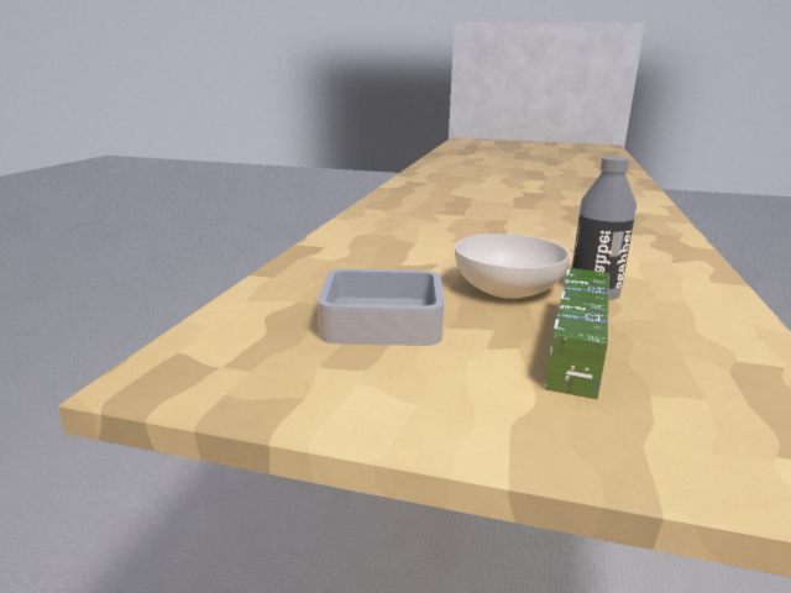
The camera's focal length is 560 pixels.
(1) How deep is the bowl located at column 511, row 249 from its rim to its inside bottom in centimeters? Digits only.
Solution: 5
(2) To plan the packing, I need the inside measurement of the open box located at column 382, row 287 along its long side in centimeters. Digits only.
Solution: 11
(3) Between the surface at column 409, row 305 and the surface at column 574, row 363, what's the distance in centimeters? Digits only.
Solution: 16
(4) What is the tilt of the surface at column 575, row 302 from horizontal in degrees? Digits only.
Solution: 0
